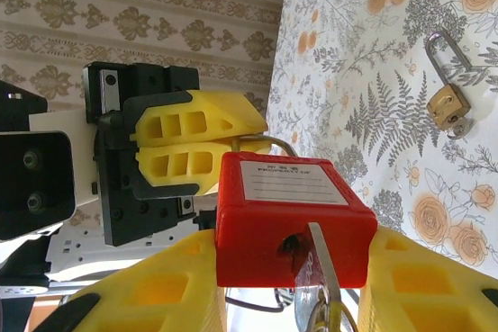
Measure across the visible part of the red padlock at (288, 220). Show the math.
Physical size ≈ 3.8 cm
Opposite edges: (216, 219), (377, 223)
Size in the image = √((377 - 216)² + (223 - 219)²) = 161 px
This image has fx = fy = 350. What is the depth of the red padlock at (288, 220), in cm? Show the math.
Depth = focal length · physical size / size in the image = 350 · 3.8 / 161 = 8.3 cm
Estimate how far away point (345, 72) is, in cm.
46.2
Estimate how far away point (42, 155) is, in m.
0.153
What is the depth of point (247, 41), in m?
0.805
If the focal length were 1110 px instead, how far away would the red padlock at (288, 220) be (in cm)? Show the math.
Depth = focal length · physical size / size in the image = 1110 · 3.8 / 161 = 26.2 cm
